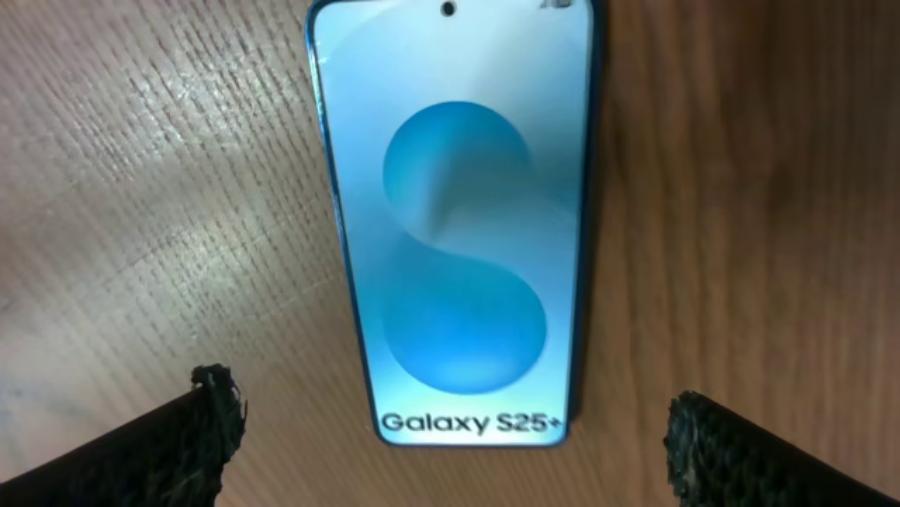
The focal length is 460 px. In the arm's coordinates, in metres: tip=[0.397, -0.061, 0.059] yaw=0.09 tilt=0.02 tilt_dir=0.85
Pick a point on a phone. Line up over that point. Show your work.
Phone: pixel (454, 79)
Where the gripper would land: (447, 280)
Gap right in the image ~ 0.001 m
Gap up in the image ~ 0.061 m
Image right, in the arm's axes = (cos(yaw), sin(yaw)) = (cos(0.09), sin(0.09)) = (0.996, 0.090)
Image up, in the arm's axes = (-sin(yaw), cos(yaw)) = (-0.090, 0.996)
Move = gap right * image right + gap up * image up = 0.001 * (0.996, 0.090) + 0.061 * (-0.090, 0.996) = (-0.004, 0.061) m
Target = tip + move = (0.397, -0.061) + (-0.004, 0.061) = (0.393, 0.000) m
Distance to move = sqrt((-0.004)**2 + 0.061**2) = 0.061 m
Lined up before moving (within 0.02 m)? 0.061 >= 0.02, so no
